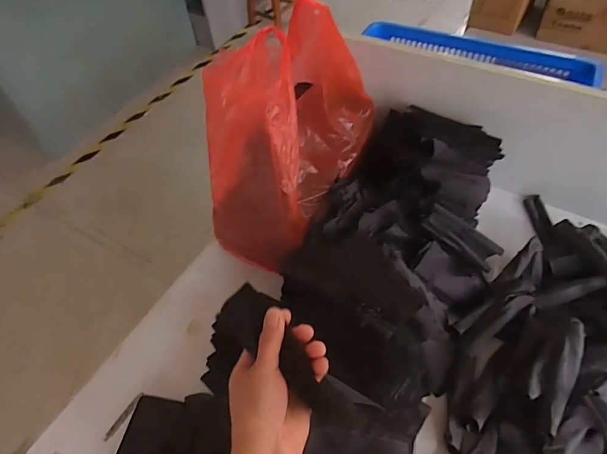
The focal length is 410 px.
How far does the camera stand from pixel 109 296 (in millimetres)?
2022

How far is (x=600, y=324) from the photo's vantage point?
607 mm

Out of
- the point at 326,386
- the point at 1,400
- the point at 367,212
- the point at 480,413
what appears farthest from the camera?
the point at 1,400

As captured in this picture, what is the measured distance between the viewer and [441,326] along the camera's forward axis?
659 millimetres

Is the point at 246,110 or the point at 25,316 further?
the point at 25,316

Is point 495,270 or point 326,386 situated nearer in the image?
point 326,386

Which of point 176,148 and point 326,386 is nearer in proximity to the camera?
point 326,386

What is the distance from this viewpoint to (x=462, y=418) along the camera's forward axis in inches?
22.54

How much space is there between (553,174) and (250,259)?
0.63 metres

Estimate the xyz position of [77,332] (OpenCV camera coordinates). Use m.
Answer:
(-1.094, 0.510, 1.987)

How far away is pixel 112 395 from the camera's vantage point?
658 millimetres

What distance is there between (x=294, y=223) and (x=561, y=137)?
0.55 metres

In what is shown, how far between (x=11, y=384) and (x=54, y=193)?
36.55 inches

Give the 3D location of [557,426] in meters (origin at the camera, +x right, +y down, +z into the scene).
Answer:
(0.319, 0.251, 0.528)

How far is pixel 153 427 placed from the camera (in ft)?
2.00

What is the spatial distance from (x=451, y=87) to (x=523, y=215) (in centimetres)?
28.9

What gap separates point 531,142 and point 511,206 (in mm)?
134

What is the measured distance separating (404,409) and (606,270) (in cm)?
41.3

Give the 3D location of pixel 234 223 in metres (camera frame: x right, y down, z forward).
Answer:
(-0.120, -0.007, 0.724)

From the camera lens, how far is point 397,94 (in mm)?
836

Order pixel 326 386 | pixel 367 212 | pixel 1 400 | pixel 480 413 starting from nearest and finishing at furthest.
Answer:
1. pixel 326 386
2. pixel 480 413
3. pixel 367 212
4. pixel 1 400

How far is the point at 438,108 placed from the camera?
2.768ft

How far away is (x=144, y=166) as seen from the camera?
7.093ft
